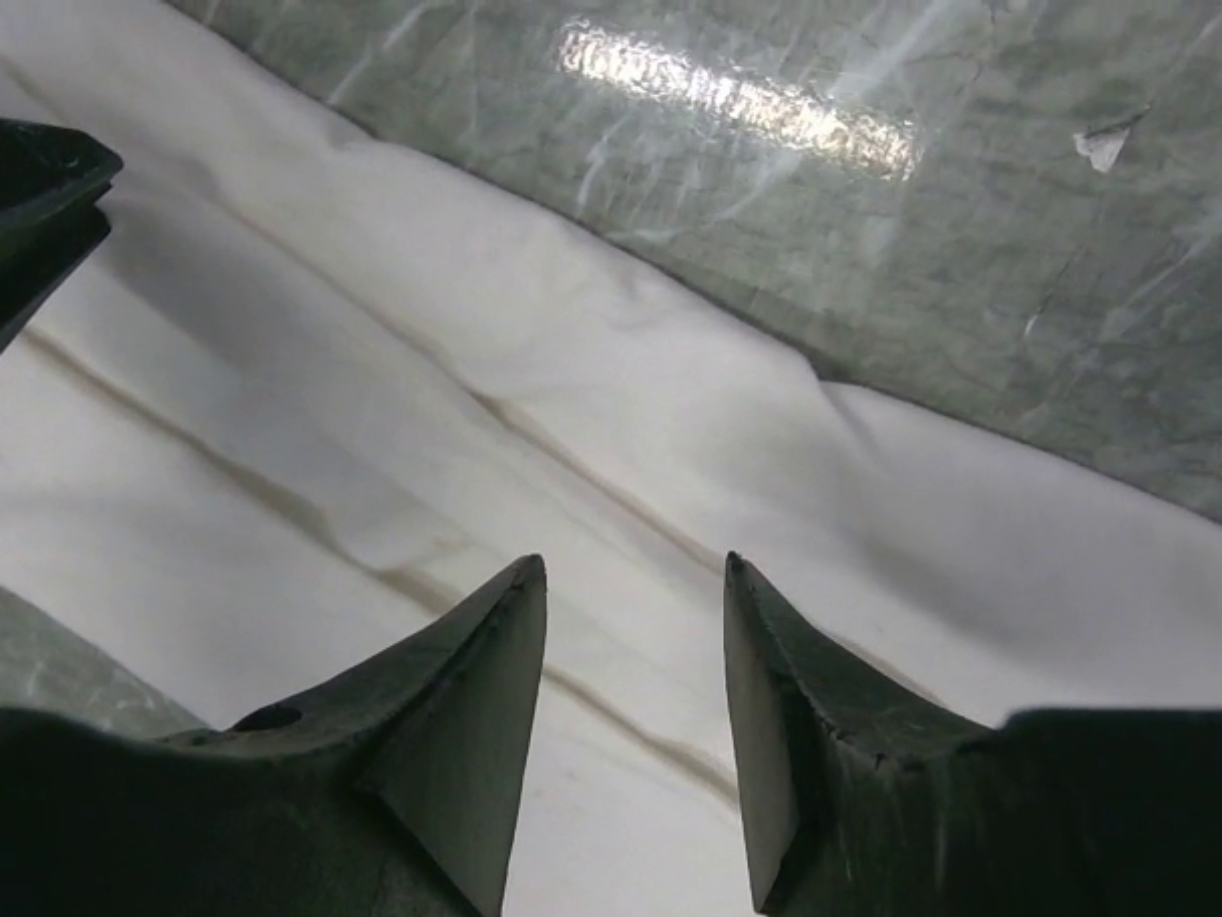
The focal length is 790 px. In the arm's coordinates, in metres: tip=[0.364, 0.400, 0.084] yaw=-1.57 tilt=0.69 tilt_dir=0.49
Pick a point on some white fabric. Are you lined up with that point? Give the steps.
White fabric: at (342, 381)
Spot straight below the gripper: (730, 485)
Error right in the picture ~ -0.123 m
Error up in the picture ~ 0.022 m
Picture right, in the arm's axes = (cos(yaw), sin(yaw)) = (cos(-1.57), sin(-1.57)) = (0.001, -1.000)
Picture up, in the arm's axes = (-sin(yaw), cos(yaw)) = (1.000, 0.001)
Move = error right * picture right + error up * picture up = -0.123 * (0.001, -1.000) + 0.022 * (1.000, 0.001) = (0.022, 0.123) m
New position = tip + move = (0.364, 0.400) + (0.022, 0.123) = (0.386, 0.523) m
Length of the move = sqrt(0.022**2 + 0.123**2) = 0.125 m
Lined up (within 0.02 m)? 0.125 >= 0.02, so no
